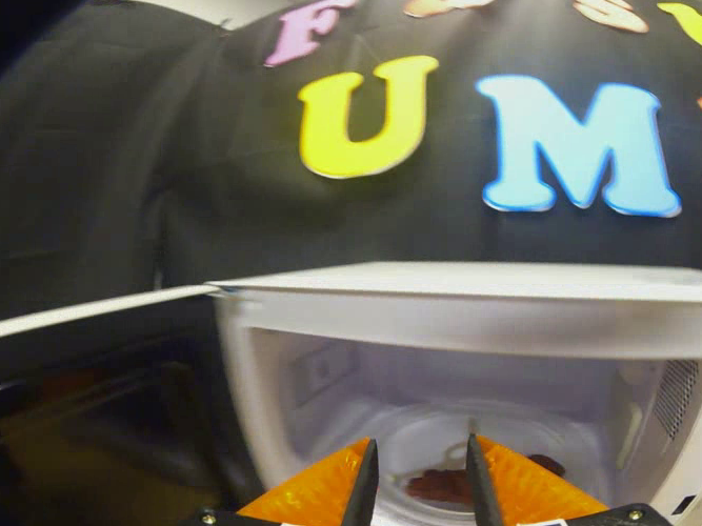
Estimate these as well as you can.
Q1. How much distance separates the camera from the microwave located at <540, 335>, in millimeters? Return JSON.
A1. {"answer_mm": 103}

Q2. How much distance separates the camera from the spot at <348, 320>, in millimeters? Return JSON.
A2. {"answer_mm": 146}

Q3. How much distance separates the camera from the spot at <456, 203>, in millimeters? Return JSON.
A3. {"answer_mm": 518}

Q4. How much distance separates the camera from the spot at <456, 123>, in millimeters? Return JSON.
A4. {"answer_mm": 529}

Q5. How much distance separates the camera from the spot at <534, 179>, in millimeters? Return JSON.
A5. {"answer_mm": 463}

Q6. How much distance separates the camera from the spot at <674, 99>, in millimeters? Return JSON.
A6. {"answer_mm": 345}

